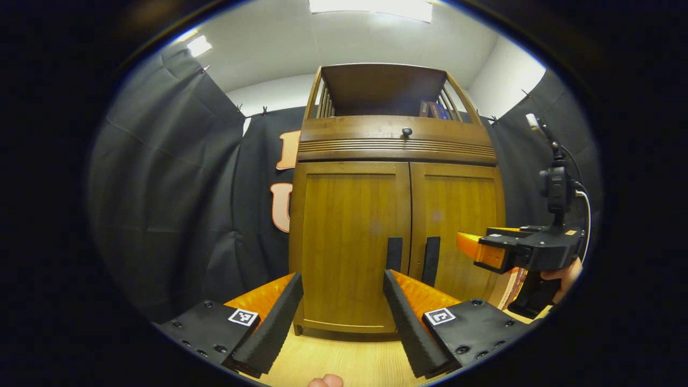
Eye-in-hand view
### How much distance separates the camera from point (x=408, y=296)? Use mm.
90 millimetres

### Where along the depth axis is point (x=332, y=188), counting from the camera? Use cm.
35.9 centimetres

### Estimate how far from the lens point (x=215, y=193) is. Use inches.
35.3 inches

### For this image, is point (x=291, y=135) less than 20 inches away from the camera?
no

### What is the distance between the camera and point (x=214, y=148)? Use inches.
34.0 inches

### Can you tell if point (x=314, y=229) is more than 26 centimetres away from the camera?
yes

